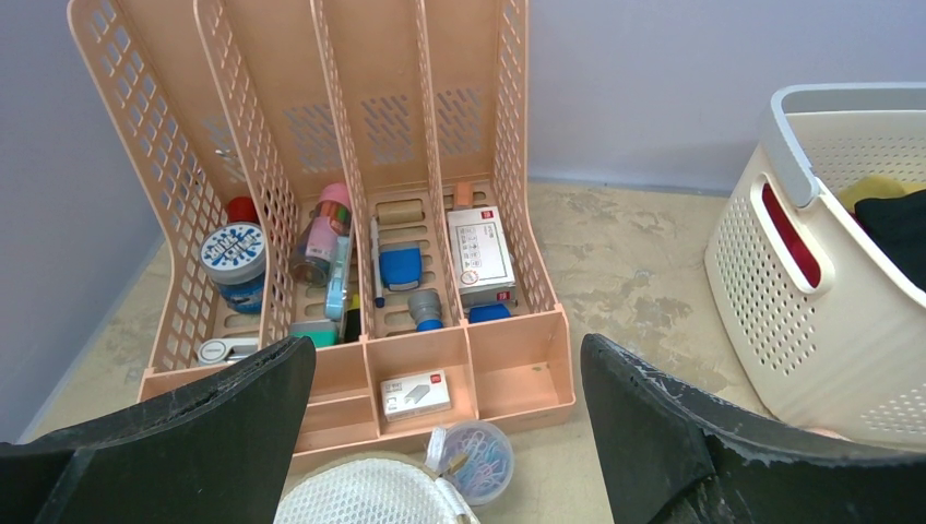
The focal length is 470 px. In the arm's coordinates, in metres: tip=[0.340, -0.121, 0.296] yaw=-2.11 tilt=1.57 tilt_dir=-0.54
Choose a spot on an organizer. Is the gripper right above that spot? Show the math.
Organizer: pixel (287, 98)
Spot straight below the gripper: (447, 491)
Gap right in the picture ≈ -0.171 m
Gap up in the picture ≈ 0.351 m
Picture right, in the arm's axes = (cos(yaw), sin(yaw)) = (cos(-2.11), sin(-2.11)) = (-0.513, -0.858)
Picture up, in the arm's axes = (-sin(yaw), cos(yaw)) = (0.858, -0.513)
Move = gap right × picture right + gap up × picture up = -0.171 × (-0.513, -0.858) + 0.351 × (0.858, -0.513) = (0.389, -0.033) m
Target = tip + move = (0.340, -0.121) + (0.389, -0.033) = (0.729, -0.154) m
Length of the move = √(0.389² + (-0.033)²) = 0.390 m
Lined up (within 0.02 m)? 0.390 ≥ 0.02, so no
